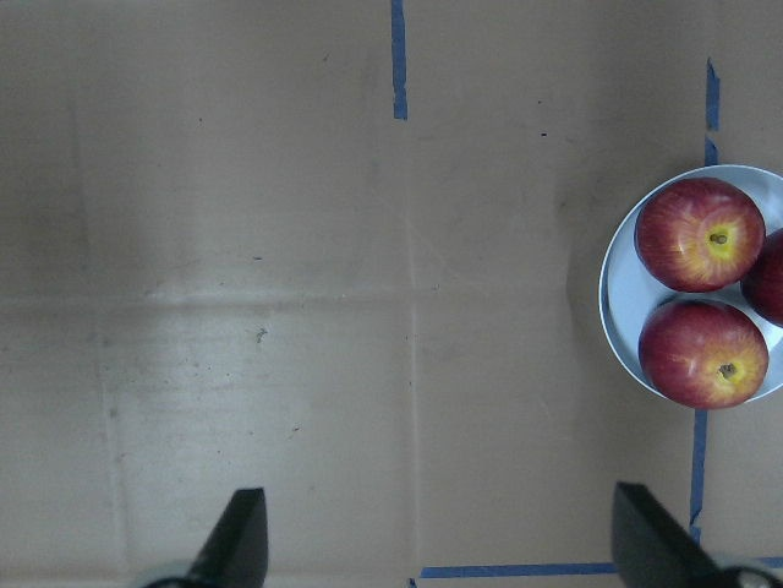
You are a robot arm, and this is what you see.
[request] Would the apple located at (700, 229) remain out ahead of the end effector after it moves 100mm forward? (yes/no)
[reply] Yes
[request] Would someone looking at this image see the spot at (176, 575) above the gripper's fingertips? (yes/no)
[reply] No.
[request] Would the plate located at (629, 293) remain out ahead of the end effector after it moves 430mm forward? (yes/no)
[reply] No
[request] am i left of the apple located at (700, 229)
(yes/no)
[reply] Yes
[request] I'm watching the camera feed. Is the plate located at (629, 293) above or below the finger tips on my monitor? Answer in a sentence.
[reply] In the picture, the plate located at (629, 293) is above the finger tips.
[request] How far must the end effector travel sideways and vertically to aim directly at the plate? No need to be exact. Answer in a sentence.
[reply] Go 167mm right and 31mm up.
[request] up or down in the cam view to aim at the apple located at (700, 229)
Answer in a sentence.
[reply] Move up in the image.
